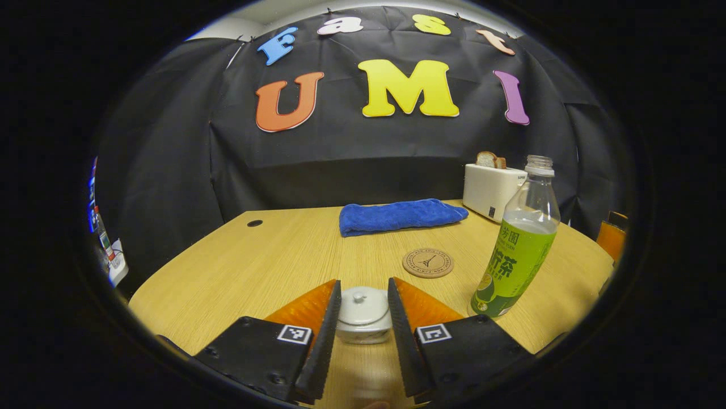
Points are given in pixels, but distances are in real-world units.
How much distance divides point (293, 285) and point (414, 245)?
0.24m

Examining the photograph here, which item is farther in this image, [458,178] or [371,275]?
[458,178]

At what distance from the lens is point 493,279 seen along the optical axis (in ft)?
0.41

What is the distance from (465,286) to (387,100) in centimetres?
63.4

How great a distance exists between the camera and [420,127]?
533 mm

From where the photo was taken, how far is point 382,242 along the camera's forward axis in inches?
14.66

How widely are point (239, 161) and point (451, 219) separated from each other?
2.616ft

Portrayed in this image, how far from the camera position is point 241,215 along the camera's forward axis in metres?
0.60

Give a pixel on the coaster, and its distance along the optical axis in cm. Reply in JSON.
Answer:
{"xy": [428, 263], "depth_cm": 27.6}

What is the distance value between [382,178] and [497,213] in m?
0.38

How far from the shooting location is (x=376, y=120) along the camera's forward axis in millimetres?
543

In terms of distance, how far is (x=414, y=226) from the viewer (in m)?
0.42

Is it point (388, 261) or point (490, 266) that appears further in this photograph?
point (388, 261)

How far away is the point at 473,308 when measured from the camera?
0.15 meters

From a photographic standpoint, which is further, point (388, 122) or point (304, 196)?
point (304, 196)

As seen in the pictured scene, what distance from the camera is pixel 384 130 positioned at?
55.1 cm

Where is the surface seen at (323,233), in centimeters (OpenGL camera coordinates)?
(-9.6, -6.5, -43.6)

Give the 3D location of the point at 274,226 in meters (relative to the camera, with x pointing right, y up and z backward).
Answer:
(-0.263, -0.056, -0.493)

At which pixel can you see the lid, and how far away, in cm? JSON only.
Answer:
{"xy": [363, 304], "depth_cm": 13.2}
